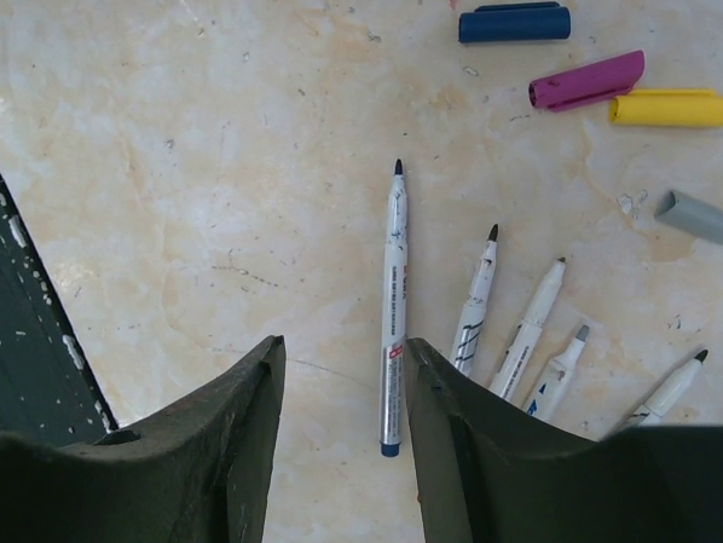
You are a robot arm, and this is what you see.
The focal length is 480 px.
How far are the surface at <136, 80> and the surface at <657, 238> from each other?

0.24 m

Distance of the surface at <441, 183> relative to the surface at <98, 218>?

0.16 m

What's the camera's distance to the surface at <98, 218>?

0.22 m

Depth of the surface at <136, 80> from the viewer?

0.21 m

